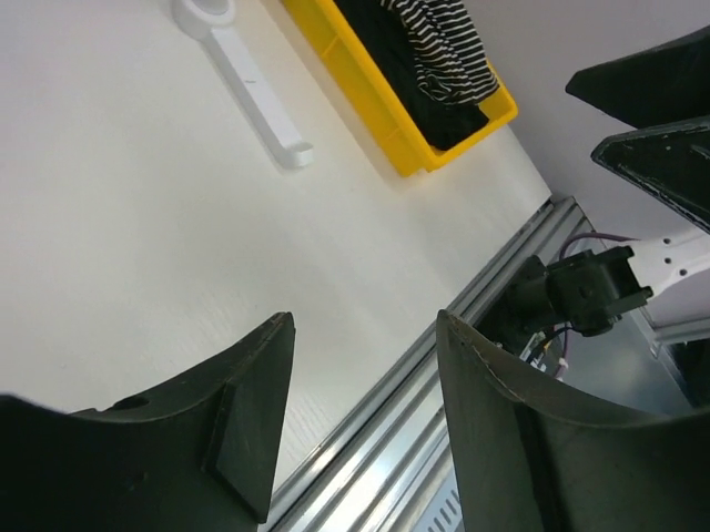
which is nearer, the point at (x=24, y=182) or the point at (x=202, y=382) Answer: the point at (x=202, y=382)
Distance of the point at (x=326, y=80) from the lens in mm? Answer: 517 millimeters
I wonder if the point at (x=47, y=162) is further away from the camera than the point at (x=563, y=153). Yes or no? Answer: no
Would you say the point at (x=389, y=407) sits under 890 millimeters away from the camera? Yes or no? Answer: yes
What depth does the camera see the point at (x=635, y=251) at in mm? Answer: 452 millimeters
